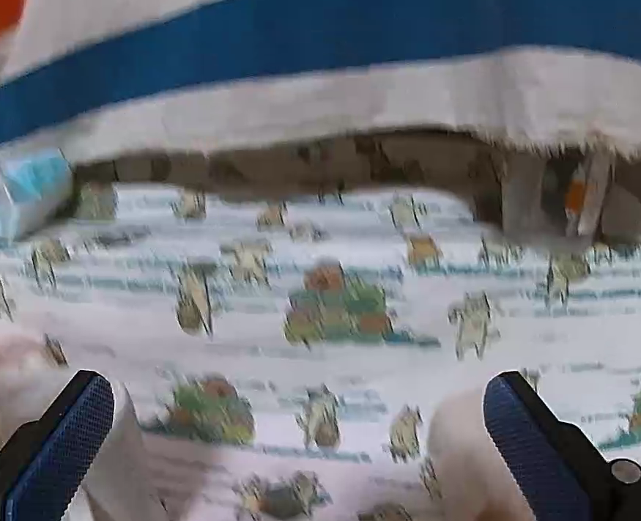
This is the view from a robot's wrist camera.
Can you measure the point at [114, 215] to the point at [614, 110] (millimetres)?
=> 401mm
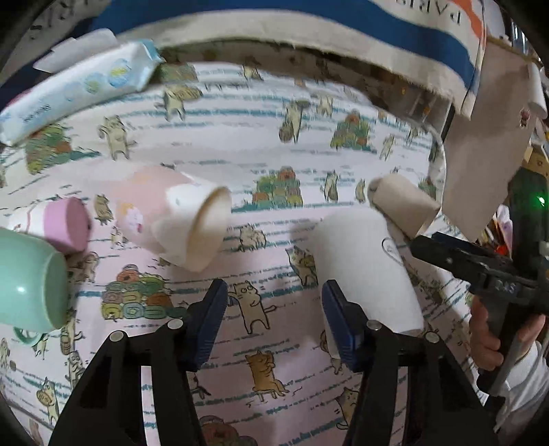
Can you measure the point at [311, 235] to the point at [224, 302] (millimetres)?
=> 177mm
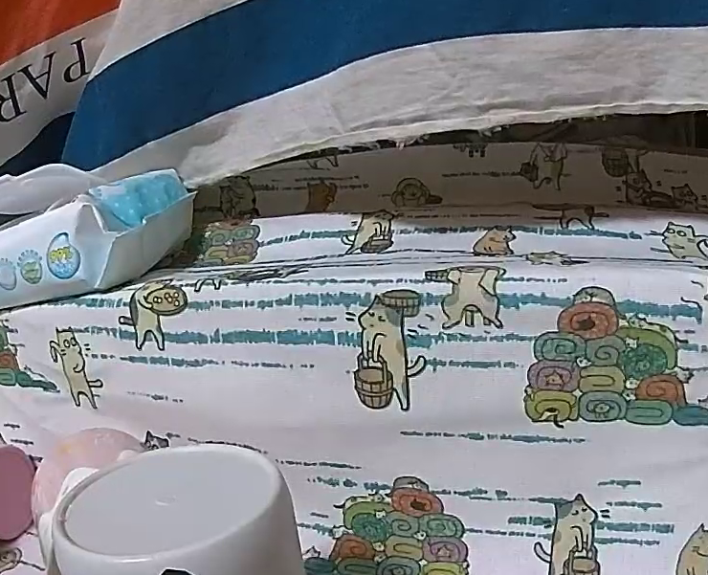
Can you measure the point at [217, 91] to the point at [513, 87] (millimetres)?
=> 189mm
